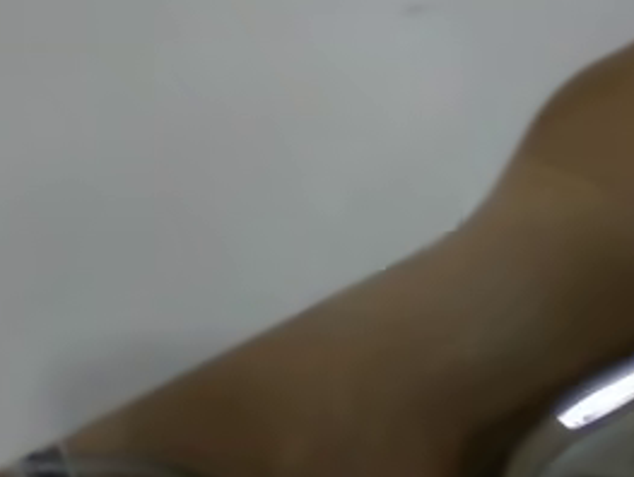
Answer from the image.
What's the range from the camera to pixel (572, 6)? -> Roughly 0.439 meters.
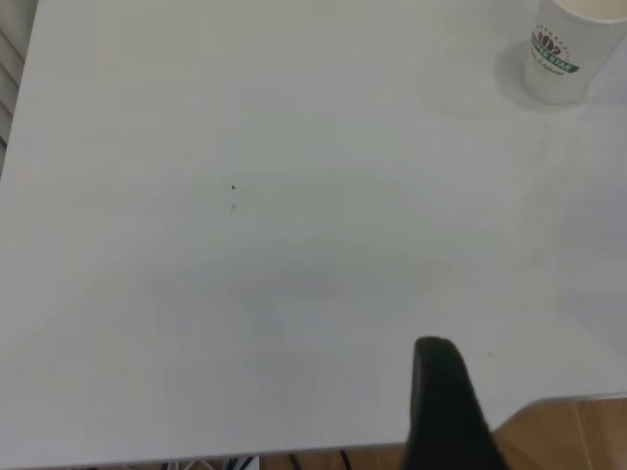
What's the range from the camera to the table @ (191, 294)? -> Roughly 0.520 meters.
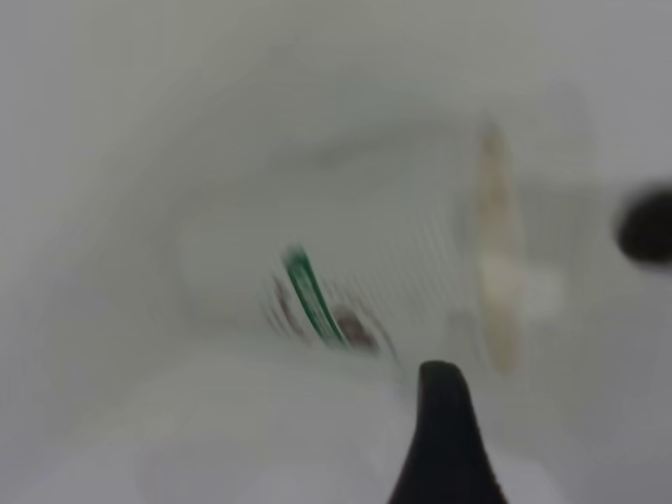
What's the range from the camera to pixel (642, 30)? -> Roughly 0.263 meters.
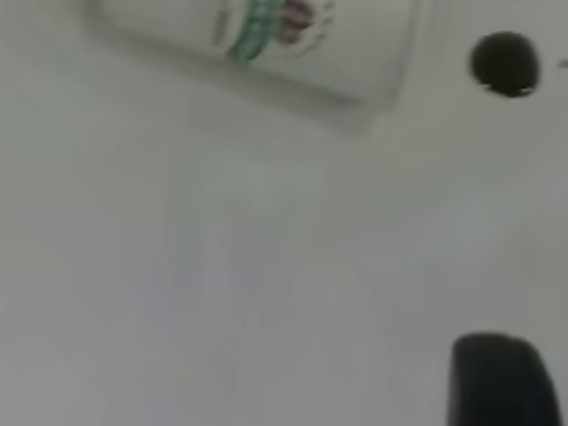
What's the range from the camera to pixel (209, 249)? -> Roughly 0.528 meters.
